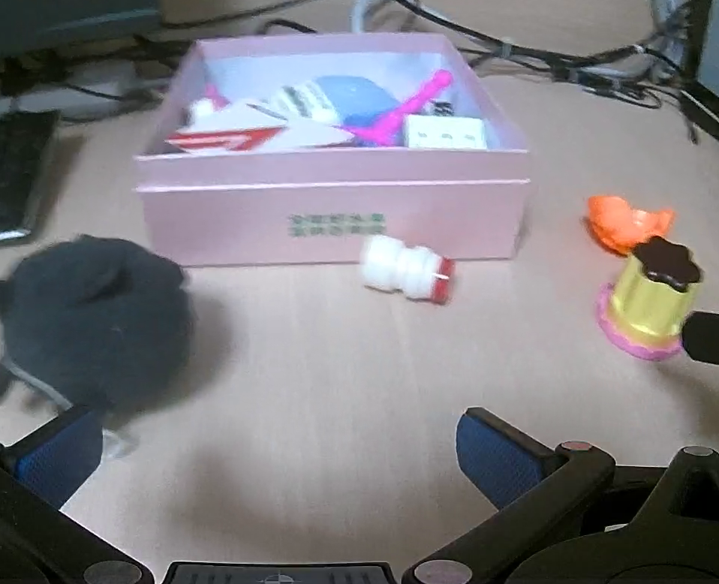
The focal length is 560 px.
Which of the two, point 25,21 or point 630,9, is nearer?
point 25,21

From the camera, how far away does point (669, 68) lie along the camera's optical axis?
51.4 cm

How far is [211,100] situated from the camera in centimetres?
33.8

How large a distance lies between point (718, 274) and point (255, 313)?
288 millimetres

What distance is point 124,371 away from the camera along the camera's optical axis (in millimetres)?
194

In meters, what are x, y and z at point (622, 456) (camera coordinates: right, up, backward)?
(0.115, -0.070, -0.217)

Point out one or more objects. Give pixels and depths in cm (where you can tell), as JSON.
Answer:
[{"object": "cake toy", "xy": [649, 301], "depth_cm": 24.6}, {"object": "small white bottle", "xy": [407, 271], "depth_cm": 27.3}, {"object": "pink box", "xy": [332, 218], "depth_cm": 28.1}, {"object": "dark fuzzy toy", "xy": [96, 320], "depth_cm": 18.6}, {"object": "box run black cables", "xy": [539, 53]}]

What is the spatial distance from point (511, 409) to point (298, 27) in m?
0.36

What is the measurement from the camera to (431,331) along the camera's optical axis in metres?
0.27

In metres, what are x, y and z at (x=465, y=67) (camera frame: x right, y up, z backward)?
(0.075, 0.149, -0.353)

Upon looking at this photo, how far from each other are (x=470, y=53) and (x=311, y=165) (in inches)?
13.22

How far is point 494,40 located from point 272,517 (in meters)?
0.46

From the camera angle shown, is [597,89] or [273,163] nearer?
[273,163]

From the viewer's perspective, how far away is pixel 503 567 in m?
0.07

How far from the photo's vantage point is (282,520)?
194mm

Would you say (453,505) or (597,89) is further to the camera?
(597,89)

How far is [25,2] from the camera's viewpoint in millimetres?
325

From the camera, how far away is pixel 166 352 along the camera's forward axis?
0.666ft
